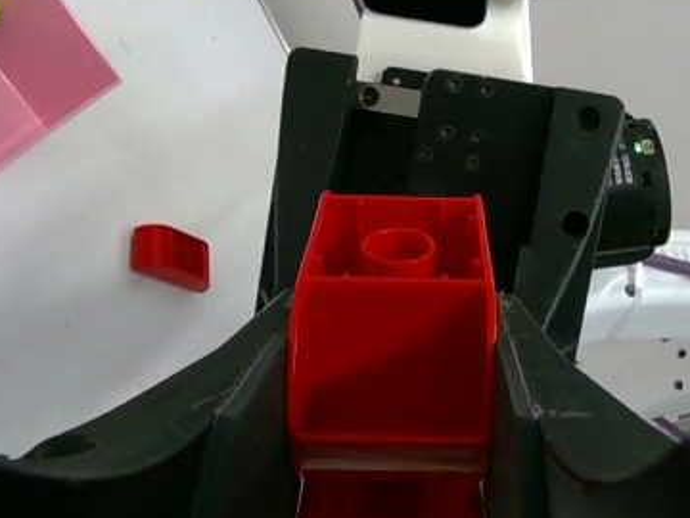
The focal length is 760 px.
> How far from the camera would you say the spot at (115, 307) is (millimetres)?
Around 496 mm.
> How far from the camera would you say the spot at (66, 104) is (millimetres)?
Around 472 mm.
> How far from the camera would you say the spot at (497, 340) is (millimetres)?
Around 115 mm.
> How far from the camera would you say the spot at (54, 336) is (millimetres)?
Around 451 mm.
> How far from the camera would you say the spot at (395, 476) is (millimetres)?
Around 120 mm.
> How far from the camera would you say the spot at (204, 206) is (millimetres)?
Around 601 mm.
